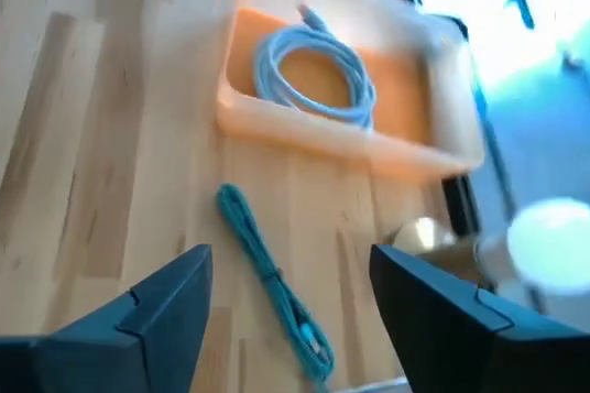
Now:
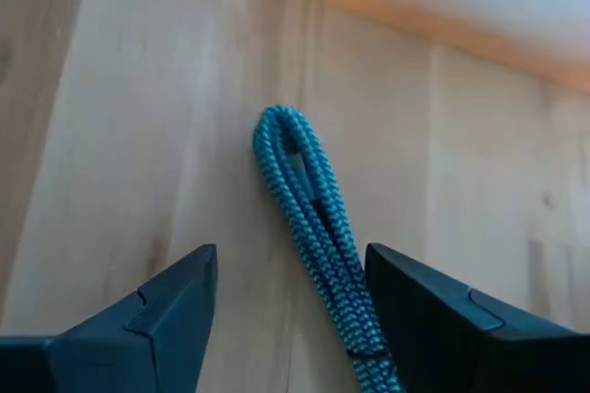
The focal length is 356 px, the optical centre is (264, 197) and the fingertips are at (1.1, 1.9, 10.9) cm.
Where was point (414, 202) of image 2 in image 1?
[285, 222]
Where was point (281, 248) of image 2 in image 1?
[229, 243]
